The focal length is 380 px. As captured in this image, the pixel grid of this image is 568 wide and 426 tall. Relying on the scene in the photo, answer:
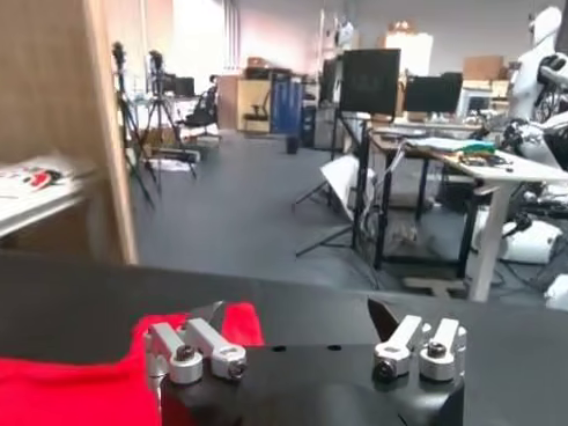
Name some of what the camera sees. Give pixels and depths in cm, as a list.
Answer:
- shirt (45, 377): 35.1 cm

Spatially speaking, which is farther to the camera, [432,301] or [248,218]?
[248,218]

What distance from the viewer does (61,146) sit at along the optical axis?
137.6 centimetres

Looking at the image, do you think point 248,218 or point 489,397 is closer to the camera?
point 489,397

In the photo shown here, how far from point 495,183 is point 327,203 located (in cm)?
225.0

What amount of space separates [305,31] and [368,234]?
16.895 feet

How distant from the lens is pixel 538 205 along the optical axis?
128.2 centimetres

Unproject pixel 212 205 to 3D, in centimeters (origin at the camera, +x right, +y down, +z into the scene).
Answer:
(-65.7, -6.8, 348.1)

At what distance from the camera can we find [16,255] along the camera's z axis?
1.984 ft

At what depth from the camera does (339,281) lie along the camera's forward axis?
217.8 centimetres

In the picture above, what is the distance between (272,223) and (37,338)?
8.690 ft

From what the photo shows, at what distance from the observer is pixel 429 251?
8.562 ft

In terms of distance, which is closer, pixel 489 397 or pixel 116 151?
pixel 489 397

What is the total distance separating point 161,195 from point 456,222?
2.700 m

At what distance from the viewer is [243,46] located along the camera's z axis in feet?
21.275

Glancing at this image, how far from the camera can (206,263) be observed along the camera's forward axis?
239.3 cm

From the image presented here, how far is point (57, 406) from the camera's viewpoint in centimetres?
32.4

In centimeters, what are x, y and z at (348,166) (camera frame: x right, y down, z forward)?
(56.3, -40.7, 333.5)
